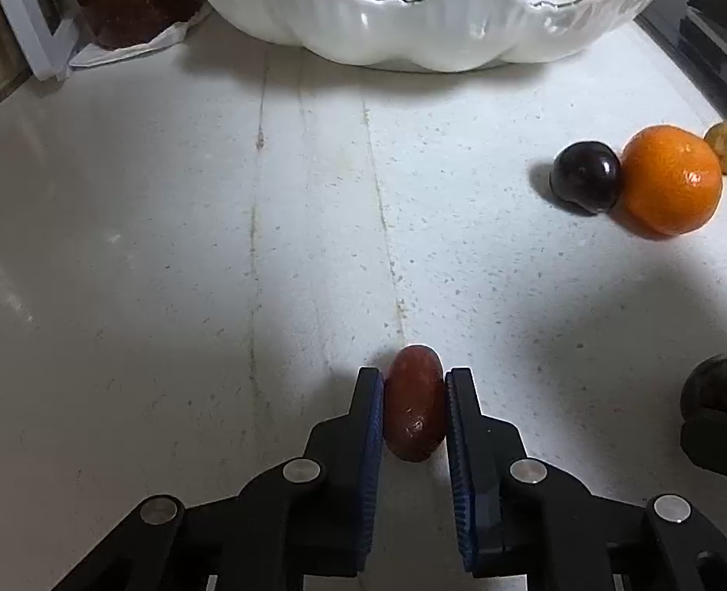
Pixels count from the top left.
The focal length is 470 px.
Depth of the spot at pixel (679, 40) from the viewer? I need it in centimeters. Roughly 23.8 cm.
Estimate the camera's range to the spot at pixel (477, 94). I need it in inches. Roughly 8.2 in.
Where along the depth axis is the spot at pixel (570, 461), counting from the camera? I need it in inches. Roughly 4.9 in.
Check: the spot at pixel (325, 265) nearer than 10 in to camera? Yes.
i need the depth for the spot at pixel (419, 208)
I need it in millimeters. Roughly 175 mm.
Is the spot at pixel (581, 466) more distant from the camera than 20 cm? No.
